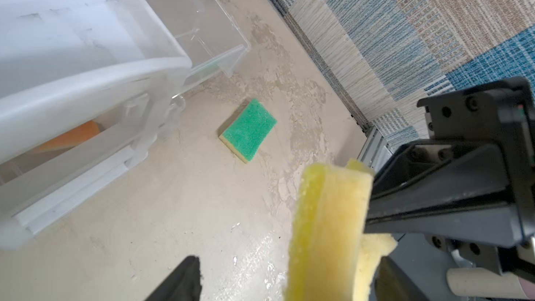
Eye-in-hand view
what sideways move puts the gripper in line with the white drawer chest? [metres]
=> Left 0.110 metres.
Measure how far the green-topped sponge is from the gripper's fingertips. [metres]
=> Approx. 0.396 metres.
What distance along the pointing axis separates the jaws from the white drawer chest? [metres]
=> Approx. 0.053 metres.
